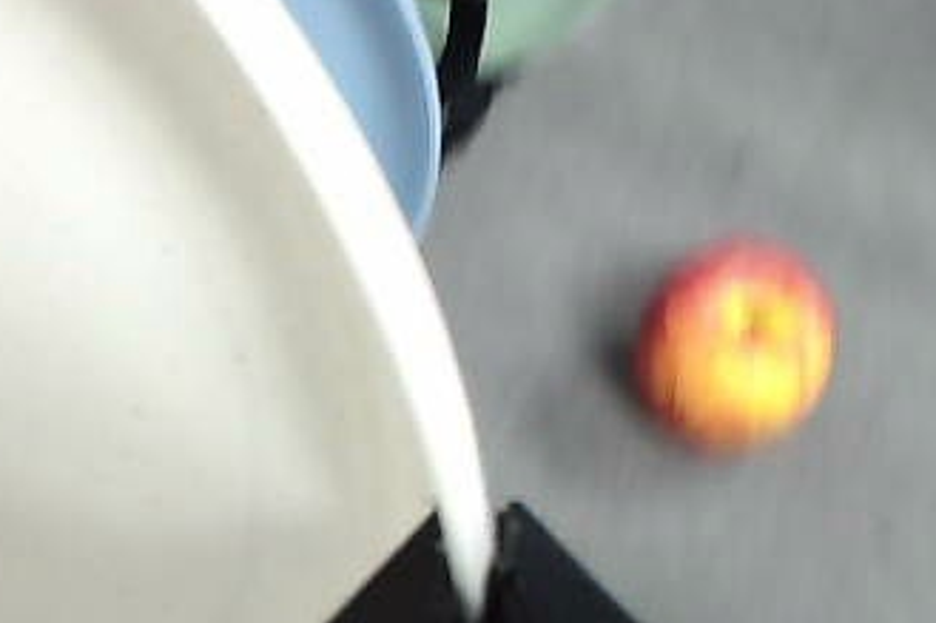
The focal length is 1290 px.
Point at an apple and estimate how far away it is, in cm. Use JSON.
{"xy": [738, 328], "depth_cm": 46.7}
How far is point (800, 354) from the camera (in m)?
0.468
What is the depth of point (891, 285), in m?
0.555
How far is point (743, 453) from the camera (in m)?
0.511
